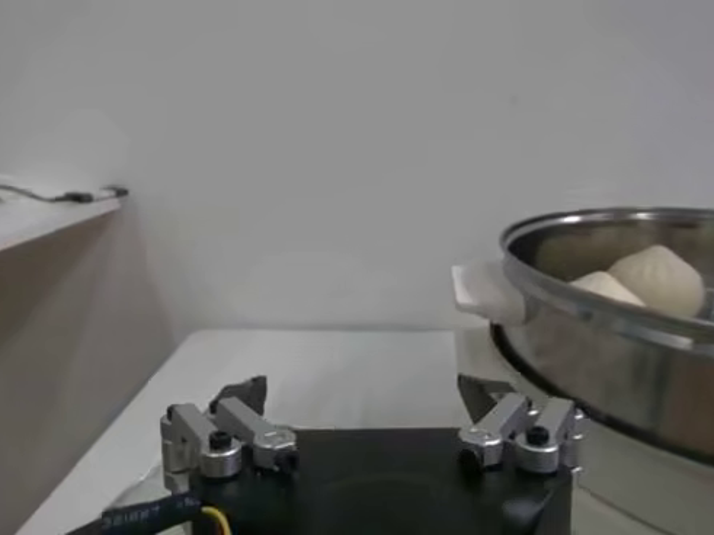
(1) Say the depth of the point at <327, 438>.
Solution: Approx. 17.1 cm.
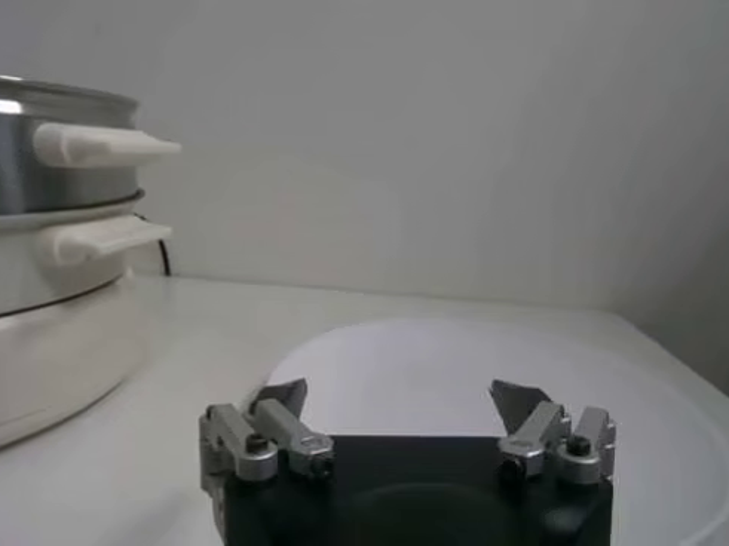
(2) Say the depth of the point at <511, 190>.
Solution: Approx. 64.4 cm.
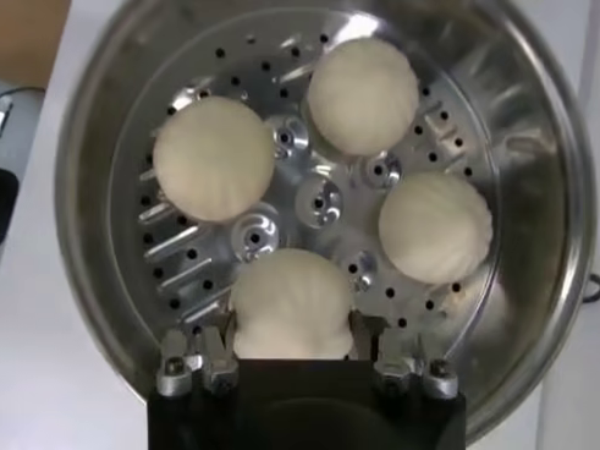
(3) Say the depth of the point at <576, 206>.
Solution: Approx. 24.0 cm.
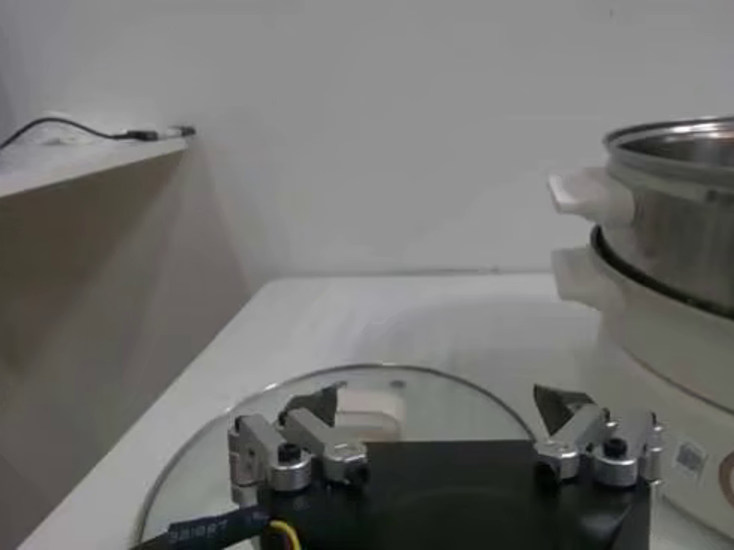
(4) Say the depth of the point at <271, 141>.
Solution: Approx. 68.3 cm.
